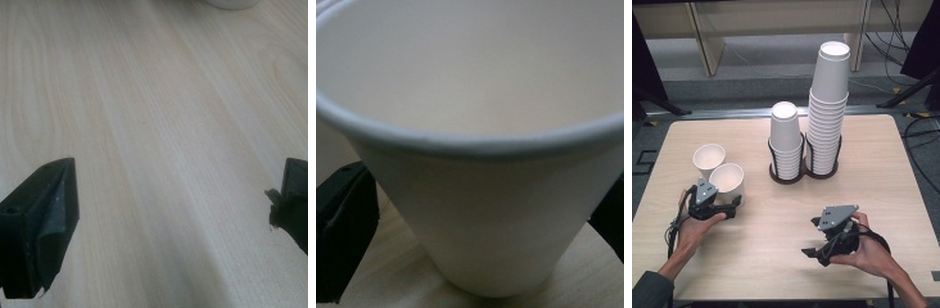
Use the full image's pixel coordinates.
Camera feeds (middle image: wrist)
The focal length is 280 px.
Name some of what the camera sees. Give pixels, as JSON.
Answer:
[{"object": "upright paper cup", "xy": [499, 159]}]

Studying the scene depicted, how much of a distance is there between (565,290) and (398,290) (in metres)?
0.074

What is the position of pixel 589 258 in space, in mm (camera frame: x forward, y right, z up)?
(131, 56, -49)

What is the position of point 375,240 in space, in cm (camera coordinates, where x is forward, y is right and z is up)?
(14.1, -4.8, -4.5)

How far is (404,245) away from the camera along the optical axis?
0.139 metres

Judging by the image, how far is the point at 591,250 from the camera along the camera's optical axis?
0.133 meters

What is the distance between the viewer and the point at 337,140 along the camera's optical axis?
104 mm

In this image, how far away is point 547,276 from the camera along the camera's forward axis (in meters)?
0.122

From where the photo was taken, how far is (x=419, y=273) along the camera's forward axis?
0.423ft

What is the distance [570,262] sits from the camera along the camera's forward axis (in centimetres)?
13.0

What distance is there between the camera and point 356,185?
7.6 cm

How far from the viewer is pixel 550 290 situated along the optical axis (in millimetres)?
122

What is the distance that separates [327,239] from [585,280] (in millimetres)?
110
